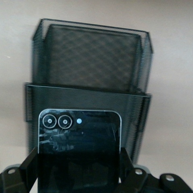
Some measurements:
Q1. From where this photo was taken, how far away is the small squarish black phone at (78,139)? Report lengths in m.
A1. Roughly 0.14 m

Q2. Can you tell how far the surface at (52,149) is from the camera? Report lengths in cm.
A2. Roughly 14 cm

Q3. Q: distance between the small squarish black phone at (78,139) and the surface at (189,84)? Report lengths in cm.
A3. Roughly 45 cm

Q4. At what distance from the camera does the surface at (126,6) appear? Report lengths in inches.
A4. Roughly 16 in

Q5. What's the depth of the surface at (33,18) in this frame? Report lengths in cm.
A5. Roughly 40 cm

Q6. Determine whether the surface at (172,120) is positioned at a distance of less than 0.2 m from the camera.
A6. No

